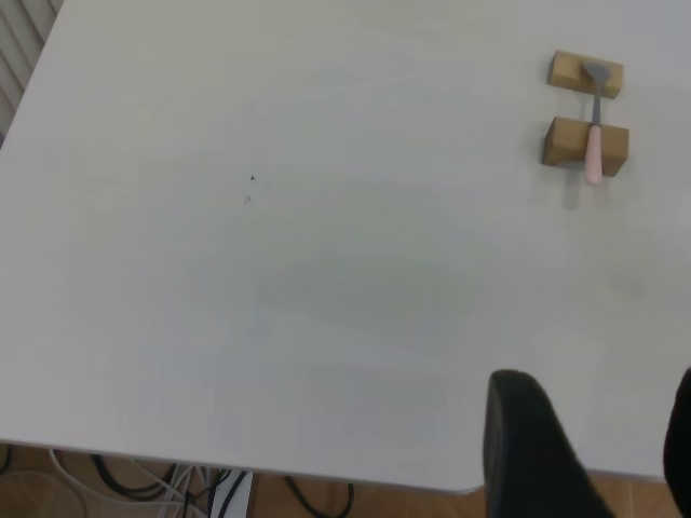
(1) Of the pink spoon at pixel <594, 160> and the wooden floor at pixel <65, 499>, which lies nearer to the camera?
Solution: The pink spoon
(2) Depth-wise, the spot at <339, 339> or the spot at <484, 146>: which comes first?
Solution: The spot at <339, 339>
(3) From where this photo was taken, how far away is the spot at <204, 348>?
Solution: 19.0 inches
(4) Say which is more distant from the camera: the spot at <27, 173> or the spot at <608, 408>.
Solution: The spot at <27, 173>
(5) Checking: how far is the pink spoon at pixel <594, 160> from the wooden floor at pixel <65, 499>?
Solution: 48.0 inches
